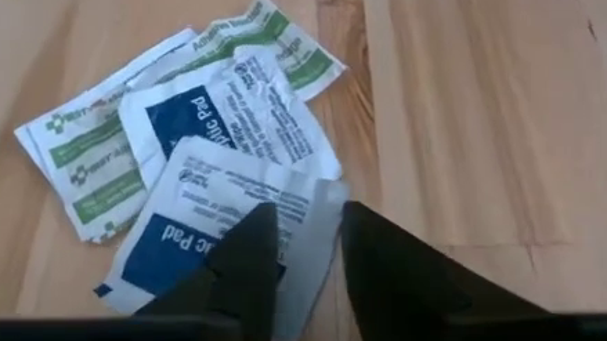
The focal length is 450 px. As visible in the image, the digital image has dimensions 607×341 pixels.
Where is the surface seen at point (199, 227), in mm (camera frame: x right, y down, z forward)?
(-27, 14, 114)

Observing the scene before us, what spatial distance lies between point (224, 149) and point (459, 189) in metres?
0.062

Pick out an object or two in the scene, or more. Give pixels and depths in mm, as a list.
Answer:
- uppermost blue-printed sachet (307,225): 113 mm

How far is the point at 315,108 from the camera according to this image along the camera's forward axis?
0.129 m

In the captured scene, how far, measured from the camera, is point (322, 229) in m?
0.113

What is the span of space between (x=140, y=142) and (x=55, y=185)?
27mm

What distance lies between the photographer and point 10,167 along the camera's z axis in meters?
0.126

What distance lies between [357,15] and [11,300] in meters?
0.128

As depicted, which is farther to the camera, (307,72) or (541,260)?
(307,72)

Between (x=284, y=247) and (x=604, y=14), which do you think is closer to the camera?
(x=284, y=247)

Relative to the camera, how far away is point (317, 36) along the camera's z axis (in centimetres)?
14.0

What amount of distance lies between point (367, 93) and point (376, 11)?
3.1cm

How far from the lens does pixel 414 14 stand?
0.141 m

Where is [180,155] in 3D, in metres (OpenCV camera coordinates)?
(-0.034, -0.004, 0.120)

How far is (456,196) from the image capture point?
117 mm

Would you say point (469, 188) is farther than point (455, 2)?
No

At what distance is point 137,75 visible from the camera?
5.19 inches

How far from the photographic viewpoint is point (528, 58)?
13.2 cm
